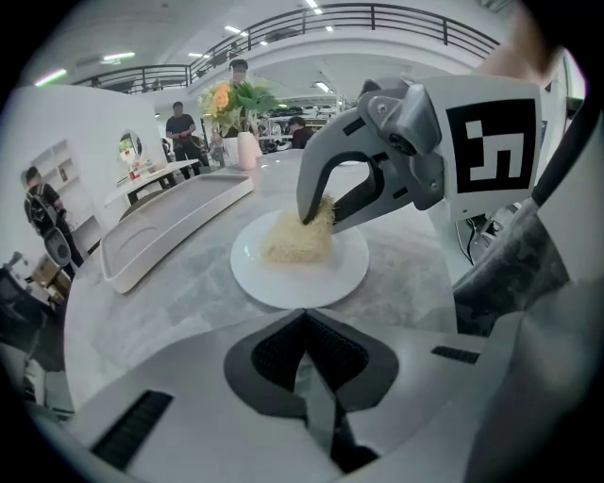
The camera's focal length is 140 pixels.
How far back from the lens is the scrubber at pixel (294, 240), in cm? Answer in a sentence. The distance between the lens and the scrubber at pixel (294, 240) is 14.5 cm.
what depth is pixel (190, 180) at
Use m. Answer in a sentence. Looking through the camera, pixel (190, 180) is about 0.333 m away.
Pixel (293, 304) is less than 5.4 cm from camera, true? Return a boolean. false
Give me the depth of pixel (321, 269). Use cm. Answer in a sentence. From the lens, pixel (321, 269) is about 14.3 cm away.
